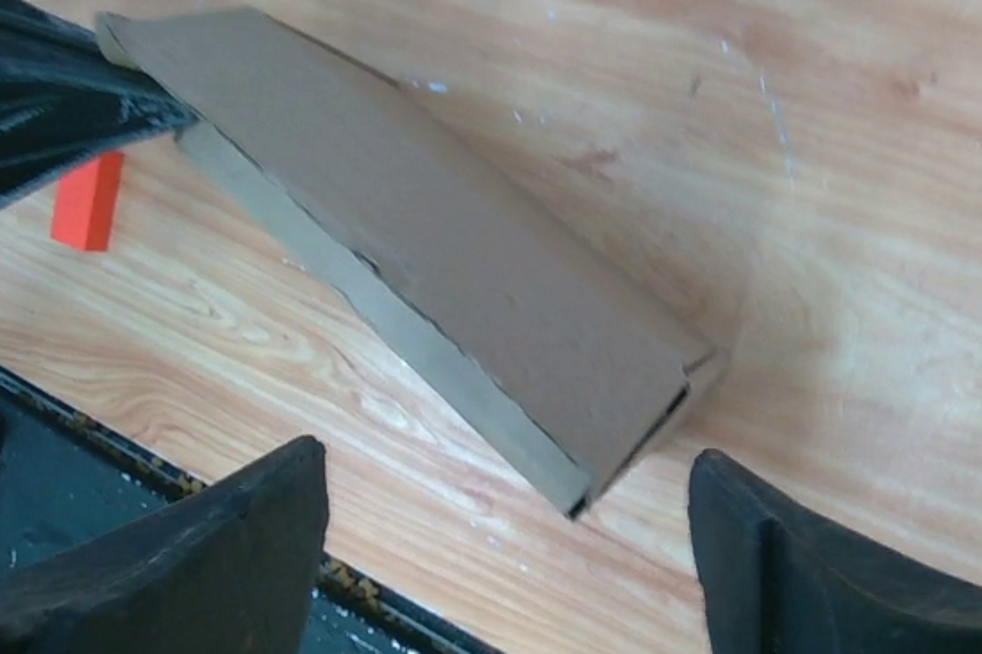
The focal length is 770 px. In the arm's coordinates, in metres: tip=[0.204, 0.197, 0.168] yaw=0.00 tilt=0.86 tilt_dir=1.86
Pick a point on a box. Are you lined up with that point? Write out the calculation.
Box: pixel (552, 351)
Spot straight below the gripper: (549, 436)
Error right in the image ≈ -0.004 m
Error up in the image ≈ 0.019 m
Image right, in the arm's axes = (cos(yaw), sin(yaw)) = (cos(0.00), sin(0.00)) = (1.000, 0.000)
Image up, in the arm's axes = (-sin(yaw), cos(yaw)) = (0.000, 1.000)
Move = error right × image right + error up × image up = -0.004 × (1.000, 0.000) + 0.019 × (0.000, 1.000) = (-0.004, 0.019) m
New position = tip + move = (0.204, 0.197) + (-0.004, 0.019) = (0.200, 0.216) m
Length of the move = √((-0.004)² + 0.019²) = 0.019 m
Lined up (within 0.02 m)? 0.019 < 0.02, so yes
